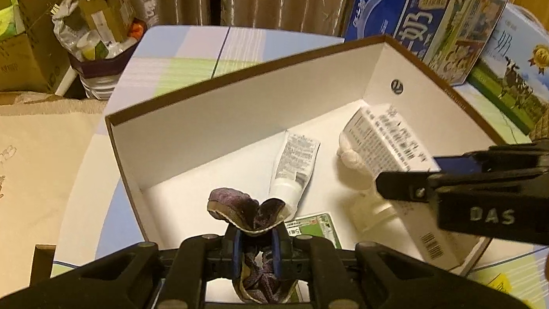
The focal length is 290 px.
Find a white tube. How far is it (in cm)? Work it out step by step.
Position in the image: (292, 170)
Edge pixels: (272, 170), (307, 182)
Size in the image = √((307 - 272)² + (182 - 170)²) = 37 px
Physical size ≈ 3.9 cm
Distance from the camera = focal length × physical size / size in the image = 290 × 3.9 / 37 = 30.6 cm
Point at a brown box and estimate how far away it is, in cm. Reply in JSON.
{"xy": [110, 14], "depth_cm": 75.5}
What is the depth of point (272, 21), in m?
1.393
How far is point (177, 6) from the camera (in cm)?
130.0
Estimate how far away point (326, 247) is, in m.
0.093
